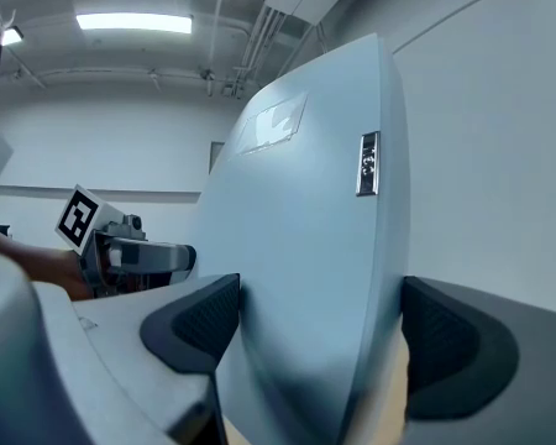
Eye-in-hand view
**Is point 268,48 or point 494,213 the nearer one?
a) point 494,213
b) point 268,48**
a) point 494,213

**Compare point 209,31 with point 452,174: which one is closer to the camera?
a) point 209,31
b) point 452,174**
b) point 452,174

**Does point 414,73 appear deeper in the image than point 463,131?
a) Yes
b) No**
a) Yes

**depth of point 473,235
a) 29.8 cm
b) 17.8 cm
c) 83.9 cm
d) 50.0 cm**
d) 50.0 cm

